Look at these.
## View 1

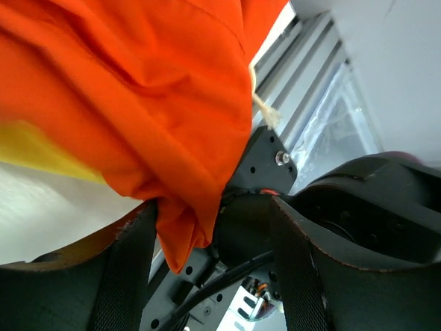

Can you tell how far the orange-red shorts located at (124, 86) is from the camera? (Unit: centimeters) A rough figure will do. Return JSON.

{"answer_cm": 12}

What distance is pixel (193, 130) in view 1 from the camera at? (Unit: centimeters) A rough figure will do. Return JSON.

{"answer_cm": 14}

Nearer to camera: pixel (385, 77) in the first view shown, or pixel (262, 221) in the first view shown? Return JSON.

{"answer": "pixel (262, 221) in the first view shown"}

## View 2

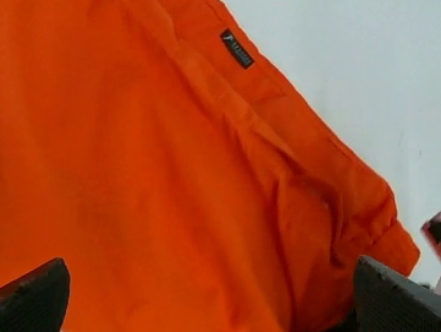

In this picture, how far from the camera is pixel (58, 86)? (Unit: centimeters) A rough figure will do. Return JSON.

{"answer_cm": 36}

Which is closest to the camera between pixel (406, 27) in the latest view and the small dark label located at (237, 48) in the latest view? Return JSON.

{"answer": "small dark label located at (237, 48) in the latest view"}

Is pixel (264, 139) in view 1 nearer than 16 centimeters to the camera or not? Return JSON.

{"answer": false}

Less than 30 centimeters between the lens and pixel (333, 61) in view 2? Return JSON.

{"answer": false}

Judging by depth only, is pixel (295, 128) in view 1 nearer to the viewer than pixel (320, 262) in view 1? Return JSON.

{"answer": false}

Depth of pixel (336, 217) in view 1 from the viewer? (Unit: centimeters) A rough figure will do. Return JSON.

{"answer_cm": 13}

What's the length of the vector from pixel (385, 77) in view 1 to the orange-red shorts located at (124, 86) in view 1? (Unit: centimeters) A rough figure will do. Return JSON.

{"answer_cm": 40}

